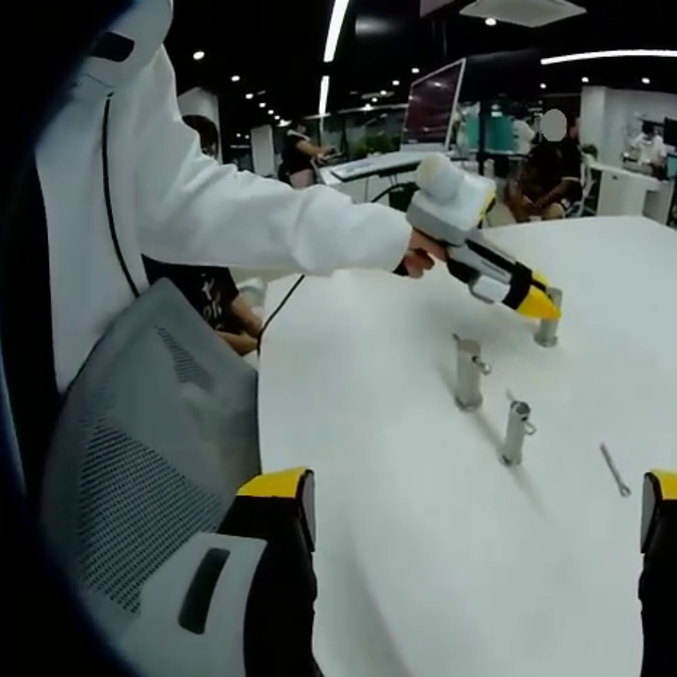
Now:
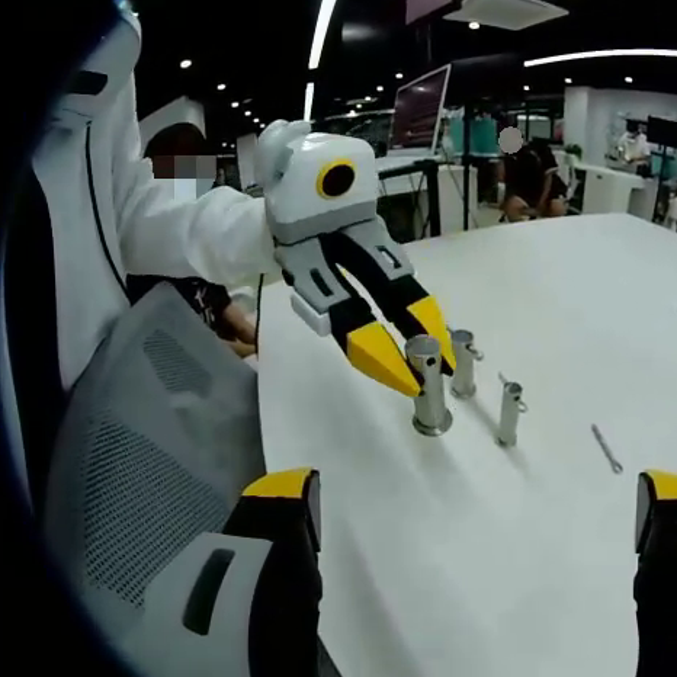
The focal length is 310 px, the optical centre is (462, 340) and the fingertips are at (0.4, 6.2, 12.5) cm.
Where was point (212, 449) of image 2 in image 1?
[208, 453]
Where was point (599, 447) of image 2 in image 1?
[607, 469]
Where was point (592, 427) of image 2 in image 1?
[600, 447]
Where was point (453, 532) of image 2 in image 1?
[452, 549]
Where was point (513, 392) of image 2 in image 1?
[521, 413]
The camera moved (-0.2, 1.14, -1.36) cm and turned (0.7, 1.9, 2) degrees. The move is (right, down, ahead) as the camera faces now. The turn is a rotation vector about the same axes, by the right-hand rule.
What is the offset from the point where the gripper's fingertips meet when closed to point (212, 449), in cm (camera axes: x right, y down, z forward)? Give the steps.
Match in image 1: (208, 453)
Lens distortion: too large to triangulate
Depth ≈ 20.2 cm
Right of the camera ≈ -23.0 cm
Down from the camera ≈ 10.1 cm
Offset = (right, down, depth) - fingertips = (-23.0, 10.1, 20.2) - (0.4, 6.2, 12.5) = (-23.4, 3.9, 7.7) cm
Would closing now pinch that exact spot? no
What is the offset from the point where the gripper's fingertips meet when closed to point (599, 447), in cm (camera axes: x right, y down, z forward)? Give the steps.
Match in image 1: (607, 469)
Lens distortion: too large to triangulate
Depth ≈ 23.2 cm
Right of the camera ≈ 11.6 cm
Down from the camera ≈ 9.1 cm
Offset = (right, down, depth) - fingertips = (11.6, 9.1, 23.2) - (0.4, 6.2, 12.5) = (11.2, 2.9, 10.7) cm
Would closing now pinch that exact spot? no
